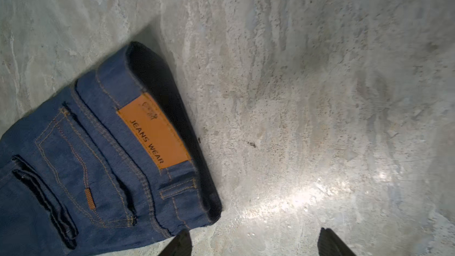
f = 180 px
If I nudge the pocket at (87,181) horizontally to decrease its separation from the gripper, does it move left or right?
right
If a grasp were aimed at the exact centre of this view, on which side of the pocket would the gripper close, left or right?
right
